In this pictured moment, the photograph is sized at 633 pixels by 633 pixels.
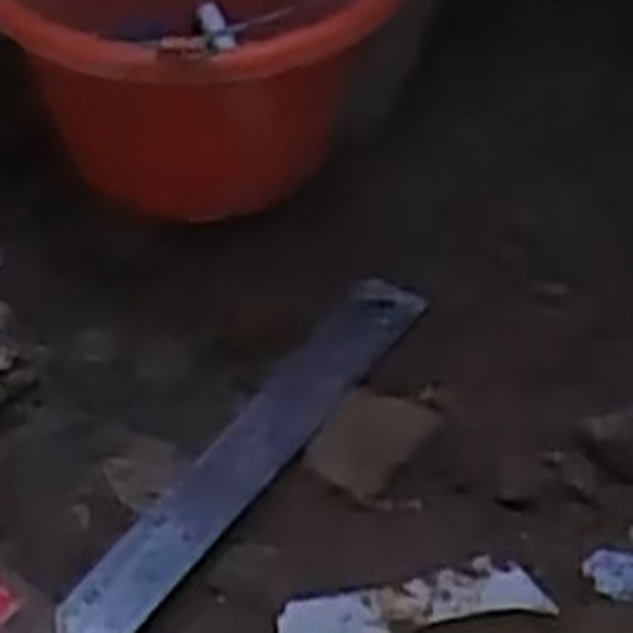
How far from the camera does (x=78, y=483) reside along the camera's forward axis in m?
0.722

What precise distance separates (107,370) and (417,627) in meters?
0.201

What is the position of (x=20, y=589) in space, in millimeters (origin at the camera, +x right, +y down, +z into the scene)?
(-137, 126, 663)

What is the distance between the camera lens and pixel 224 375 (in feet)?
2.493

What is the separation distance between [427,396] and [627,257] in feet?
0.523

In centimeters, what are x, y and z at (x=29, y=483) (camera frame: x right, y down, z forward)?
(-14.4, 8.4, 71.5)

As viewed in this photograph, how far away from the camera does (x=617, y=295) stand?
2.712 feet

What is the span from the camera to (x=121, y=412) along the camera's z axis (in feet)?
2.410

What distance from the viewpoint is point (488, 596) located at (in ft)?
2.319

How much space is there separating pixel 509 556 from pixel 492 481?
1.60 inches

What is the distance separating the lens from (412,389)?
2.522 feet

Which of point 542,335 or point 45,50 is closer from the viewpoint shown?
point 45,50

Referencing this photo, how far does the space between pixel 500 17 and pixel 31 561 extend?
1.447ft

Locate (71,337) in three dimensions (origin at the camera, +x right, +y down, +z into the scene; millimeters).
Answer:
(-129, 11, 746)

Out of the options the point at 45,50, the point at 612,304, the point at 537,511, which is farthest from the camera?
the point at 612,304

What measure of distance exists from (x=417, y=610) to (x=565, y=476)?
0.112 m

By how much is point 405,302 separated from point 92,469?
0.199m

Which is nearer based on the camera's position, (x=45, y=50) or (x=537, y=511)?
(x=45, y=50)

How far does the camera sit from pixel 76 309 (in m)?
0.752

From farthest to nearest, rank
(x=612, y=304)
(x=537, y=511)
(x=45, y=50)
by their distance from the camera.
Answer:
(x=612, y=304) → (x=537, y=511) → (x=45, y=50)

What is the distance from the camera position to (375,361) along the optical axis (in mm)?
770

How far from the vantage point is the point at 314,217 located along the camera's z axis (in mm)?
803

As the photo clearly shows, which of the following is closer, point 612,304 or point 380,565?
point 380,565
